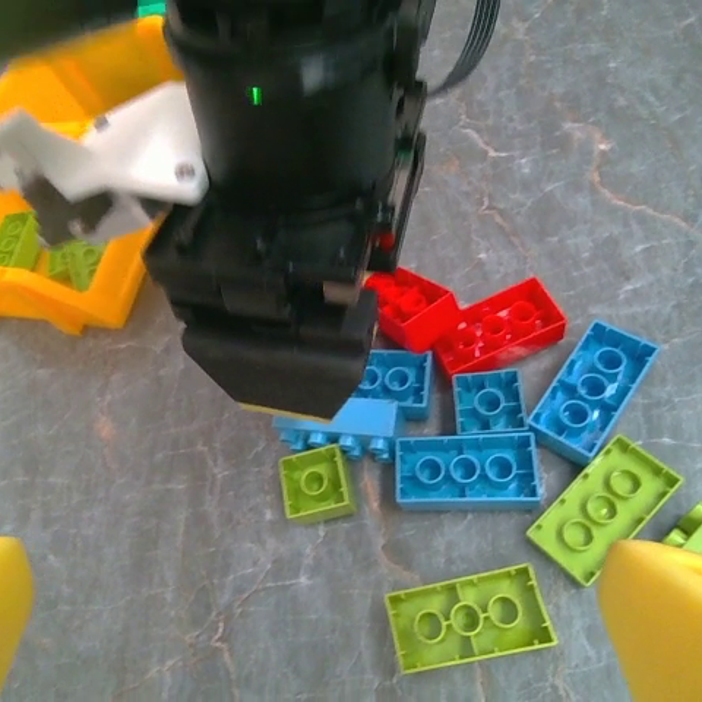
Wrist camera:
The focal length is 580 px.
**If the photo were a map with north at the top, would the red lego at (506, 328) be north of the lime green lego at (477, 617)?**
Yes.

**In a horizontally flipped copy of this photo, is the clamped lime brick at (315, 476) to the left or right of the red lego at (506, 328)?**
Right.

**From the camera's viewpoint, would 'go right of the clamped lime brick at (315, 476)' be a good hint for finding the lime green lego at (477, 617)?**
Yes.

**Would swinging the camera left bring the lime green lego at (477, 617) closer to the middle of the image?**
No.

